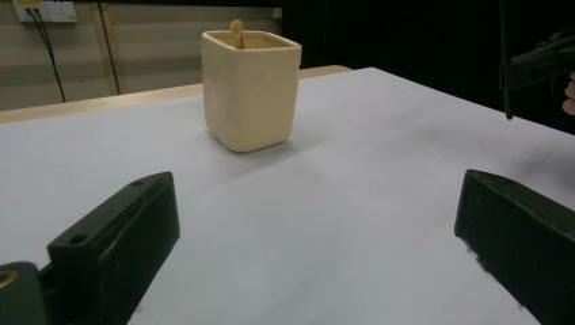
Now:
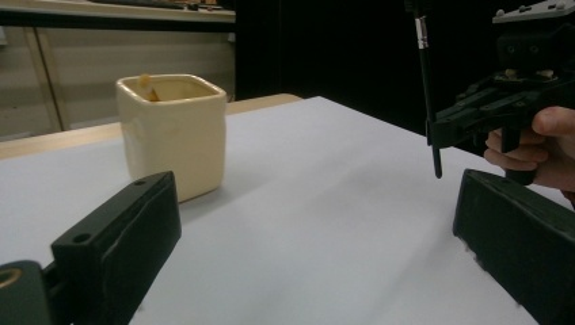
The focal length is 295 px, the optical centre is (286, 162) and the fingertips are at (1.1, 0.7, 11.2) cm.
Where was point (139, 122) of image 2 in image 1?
[224, 69]
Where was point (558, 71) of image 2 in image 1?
out of view
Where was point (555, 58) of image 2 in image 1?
out of view
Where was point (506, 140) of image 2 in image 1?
out of view
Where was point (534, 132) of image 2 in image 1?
out of view
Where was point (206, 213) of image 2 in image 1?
[276, 162]
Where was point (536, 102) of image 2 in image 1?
out of view
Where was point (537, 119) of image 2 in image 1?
out of view
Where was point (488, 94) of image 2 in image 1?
[570, 40]
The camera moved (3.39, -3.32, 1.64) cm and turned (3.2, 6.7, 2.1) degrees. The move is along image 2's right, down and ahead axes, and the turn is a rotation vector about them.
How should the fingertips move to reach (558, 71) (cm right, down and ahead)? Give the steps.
In image 1: out of view, so can't triangulate
Estimated depth: about 24.0 cm
Right of the camera: about 22.3 cm
Down from the camera: about -7.5 cm
Offset = (right, down, depth) - fingertips = (22.3, -7.5, 24.0) - (1.1, 0.7, 11.2) = (21.2, -8.2, 12.8) cm
Between the fingers? no
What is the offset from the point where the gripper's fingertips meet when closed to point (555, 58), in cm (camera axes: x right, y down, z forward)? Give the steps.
In image 1: out of view, so can't triangulate
Estimated depth: about 23.3 cm
Right of the camera: about 21.4 cm
Down from the camera: about -8.3 cm
Offset = (right, down, depth) - fingertips = (21.4, -8.3, 23.3) - (1.1, 0.7, 11.2) = (20.3, -9.0, 12.1) cm
Between the fingers? no
